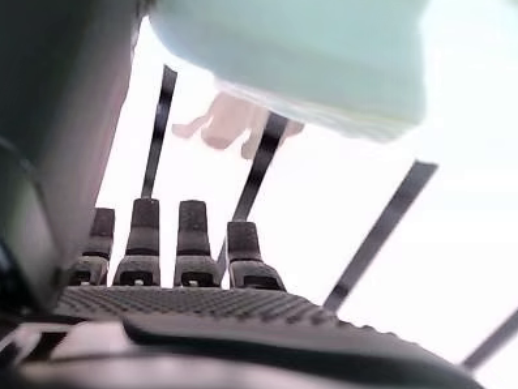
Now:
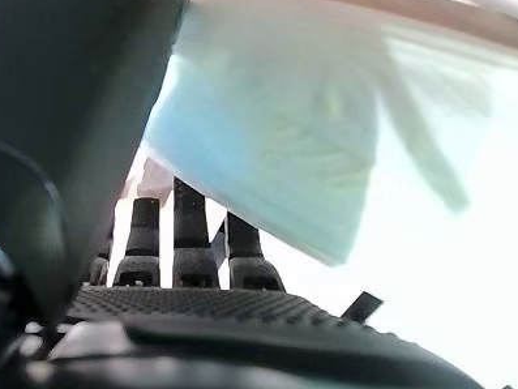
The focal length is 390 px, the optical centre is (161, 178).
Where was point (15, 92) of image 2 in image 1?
on the gripper
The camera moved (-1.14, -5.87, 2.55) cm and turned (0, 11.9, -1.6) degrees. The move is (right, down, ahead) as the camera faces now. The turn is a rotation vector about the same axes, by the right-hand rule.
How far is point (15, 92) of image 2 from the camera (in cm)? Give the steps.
Match in image 1: it moves with the camera, so can't triangulate
Depth ≈ 5.7 cm
